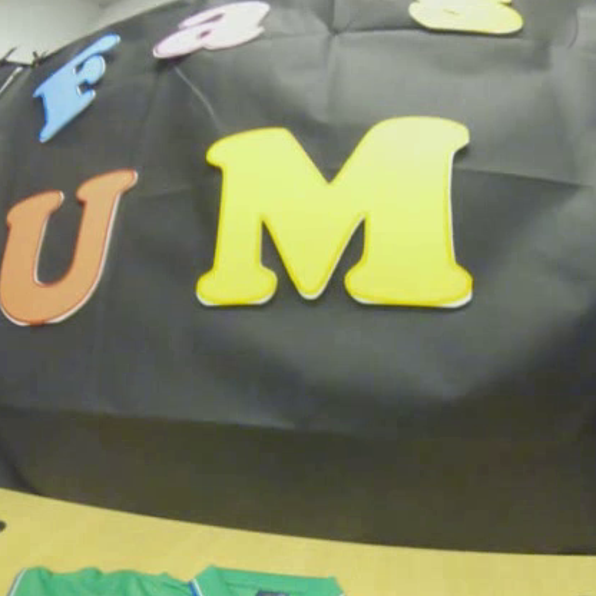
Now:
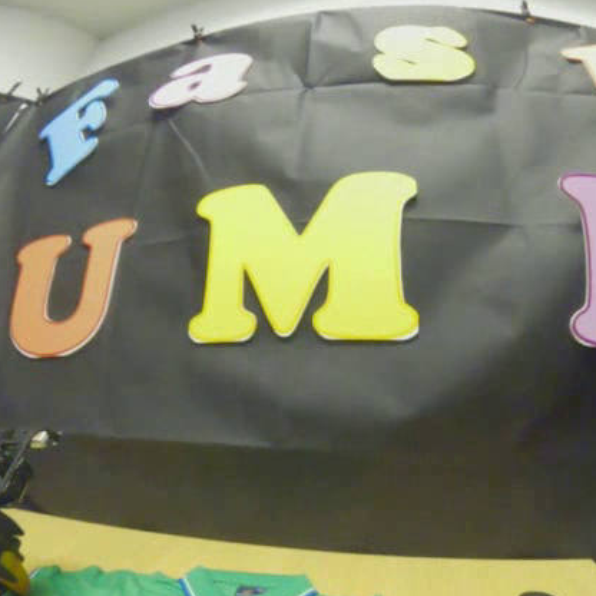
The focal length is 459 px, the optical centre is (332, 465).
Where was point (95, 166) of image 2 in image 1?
[92, 119]
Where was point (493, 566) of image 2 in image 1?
[539, 565]
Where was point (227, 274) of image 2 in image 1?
[242, 226]
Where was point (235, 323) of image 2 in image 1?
[252, 282]
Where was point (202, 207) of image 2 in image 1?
[213, 153]
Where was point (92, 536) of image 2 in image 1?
[87, 528]
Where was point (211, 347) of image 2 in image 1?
[223, 310]
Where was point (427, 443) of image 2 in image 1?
[476, 428]
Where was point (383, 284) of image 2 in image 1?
[430, 240]
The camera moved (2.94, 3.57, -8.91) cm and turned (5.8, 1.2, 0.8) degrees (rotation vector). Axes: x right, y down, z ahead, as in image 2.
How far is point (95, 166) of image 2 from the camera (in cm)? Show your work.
Match in image 1: (92, 119)
Lens distortion: too large to triangulate
Estimated depth ≈ 64.4 cm
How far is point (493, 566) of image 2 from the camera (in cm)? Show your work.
Match in image 1: (539, 565)
Lens distortion: too large to triangulate
Estimated depth ≈ 64.1 cm
